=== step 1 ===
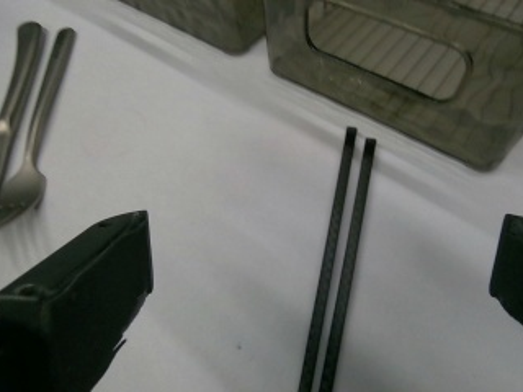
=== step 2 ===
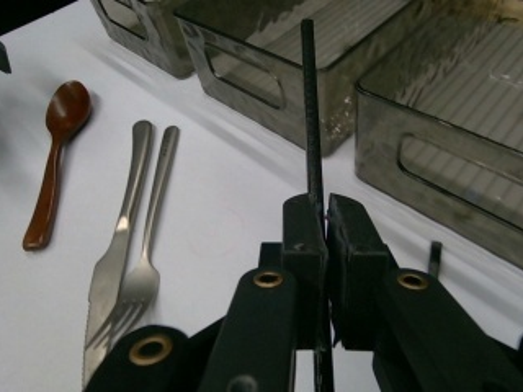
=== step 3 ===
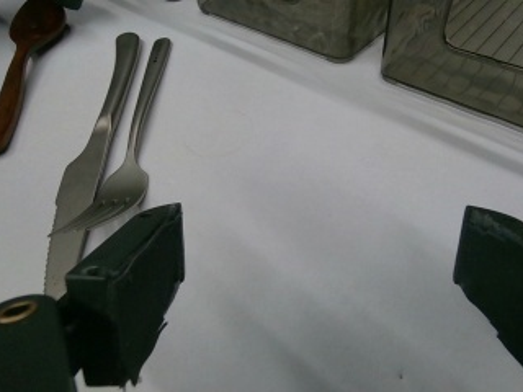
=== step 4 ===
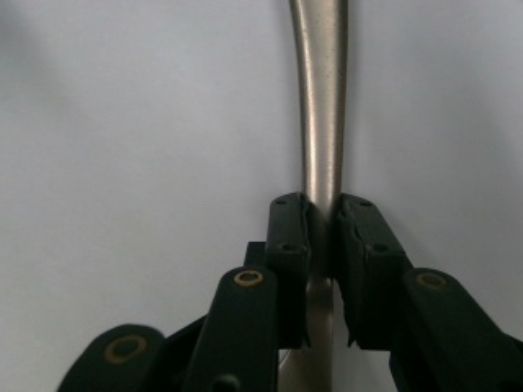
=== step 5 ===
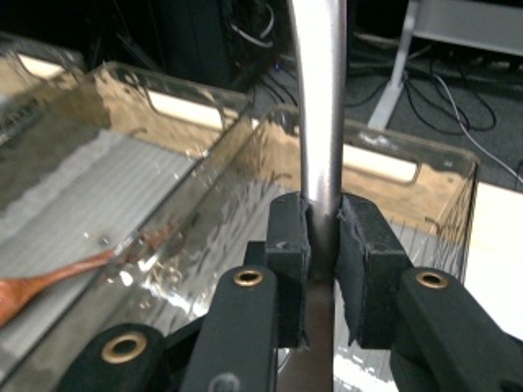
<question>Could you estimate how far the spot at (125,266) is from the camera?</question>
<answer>20.4 centimeters</answer>
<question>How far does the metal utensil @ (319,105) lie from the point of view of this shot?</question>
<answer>8.1 centimeters</answer>
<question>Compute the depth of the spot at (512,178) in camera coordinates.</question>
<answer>116.8 centimeters</answer>
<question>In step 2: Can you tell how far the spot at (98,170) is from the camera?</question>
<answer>30.2 centimeters</answer>
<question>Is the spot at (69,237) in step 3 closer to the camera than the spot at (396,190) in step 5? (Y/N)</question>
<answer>Y</answer>
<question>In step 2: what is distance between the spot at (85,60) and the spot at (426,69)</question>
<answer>36.3 centimeters</answer>
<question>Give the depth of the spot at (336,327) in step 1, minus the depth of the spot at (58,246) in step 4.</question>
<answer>2.7 centimeters</answer>
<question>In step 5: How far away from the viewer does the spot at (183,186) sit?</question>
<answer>23.0 centimeters</answer>
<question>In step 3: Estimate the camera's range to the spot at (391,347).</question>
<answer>11.7 centimeters</answer>
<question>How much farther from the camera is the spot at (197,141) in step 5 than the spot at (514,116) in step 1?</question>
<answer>19.9 centimeters</answer>
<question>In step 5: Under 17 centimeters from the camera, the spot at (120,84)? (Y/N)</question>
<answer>N</answer>
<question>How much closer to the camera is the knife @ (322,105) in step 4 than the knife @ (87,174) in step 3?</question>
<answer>10.1 centimeters</answer>
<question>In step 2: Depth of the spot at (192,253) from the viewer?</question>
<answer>23.6 centimeters</answer>
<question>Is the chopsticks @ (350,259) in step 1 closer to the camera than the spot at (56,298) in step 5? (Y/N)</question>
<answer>Y</answer>
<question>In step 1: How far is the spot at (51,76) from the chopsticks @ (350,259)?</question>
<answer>23.0 centimeters</answer>
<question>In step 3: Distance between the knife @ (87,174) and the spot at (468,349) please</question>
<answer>18.4 centimeters</answer>
